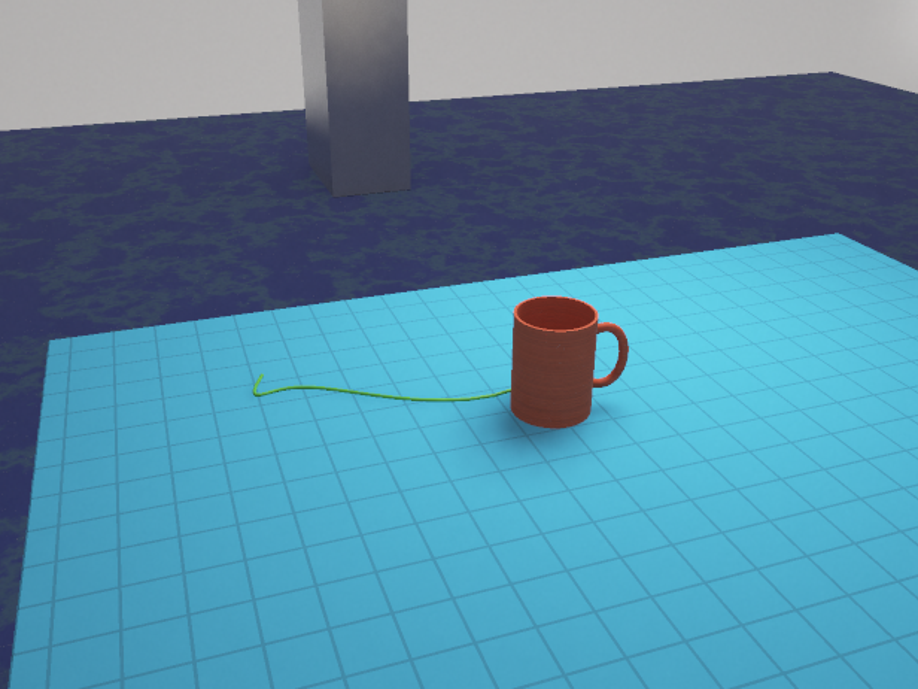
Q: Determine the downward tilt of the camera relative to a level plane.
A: 27°.
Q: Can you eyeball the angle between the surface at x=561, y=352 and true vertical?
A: 0°.
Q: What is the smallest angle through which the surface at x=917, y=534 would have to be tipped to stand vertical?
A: 90°.
